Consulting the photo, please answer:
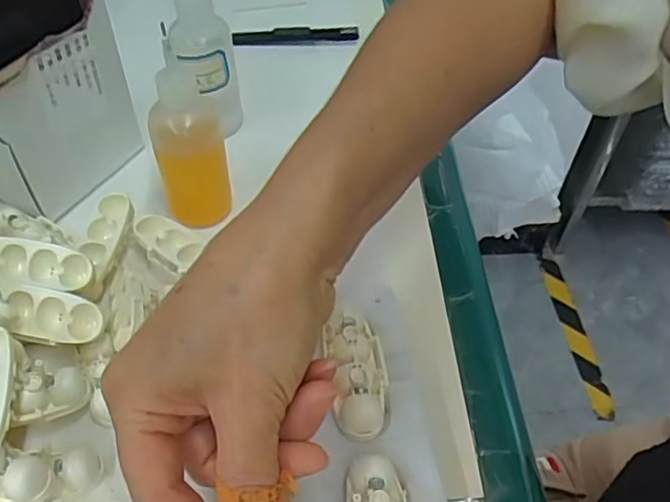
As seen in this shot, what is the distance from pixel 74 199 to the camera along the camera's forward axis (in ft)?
1.148

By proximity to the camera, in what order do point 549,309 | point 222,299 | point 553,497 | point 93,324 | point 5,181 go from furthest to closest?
point 549,309
point 553,497
point 5,181
point 93,324
point 222,299

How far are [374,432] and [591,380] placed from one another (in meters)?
1.132

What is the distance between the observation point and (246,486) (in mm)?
188

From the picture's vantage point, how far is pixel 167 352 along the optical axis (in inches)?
7.28

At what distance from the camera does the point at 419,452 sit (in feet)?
0.824

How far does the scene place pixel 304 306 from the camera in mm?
193

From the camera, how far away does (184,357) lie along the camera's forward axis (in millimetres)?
183

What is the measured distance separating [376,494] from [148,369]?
96 mm

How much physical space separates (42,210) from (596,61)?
29.3 centimetres

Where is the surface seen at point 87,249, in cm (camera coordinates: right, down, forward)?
(-13.0, -0.1, 31.3)

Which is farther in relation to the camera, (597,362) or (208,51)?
(597,362)

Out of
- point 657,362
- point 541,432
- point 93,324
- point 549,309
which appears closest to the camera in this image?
point 93,324

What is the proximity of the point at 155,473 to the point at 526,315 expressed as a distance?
1.306 m

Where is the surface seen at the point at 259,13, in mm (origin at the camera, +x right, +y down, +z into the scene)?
(-63, -193, 514)

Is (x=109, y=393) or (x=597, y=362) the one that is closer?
(x=109, y=393)

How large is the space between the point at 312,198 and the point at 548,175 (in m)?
0.487

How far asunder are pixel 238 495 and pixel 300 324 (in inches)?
2.30

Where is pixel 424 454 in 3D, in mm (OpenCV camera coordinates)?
(38, 86, 252)

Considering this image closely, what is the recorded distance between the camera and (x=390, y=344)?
280mm

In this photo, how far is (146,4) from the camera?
54.4 centimetres

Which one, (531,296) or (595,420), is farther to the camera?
(531,296)

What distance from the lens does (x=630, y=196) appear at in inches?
50.69
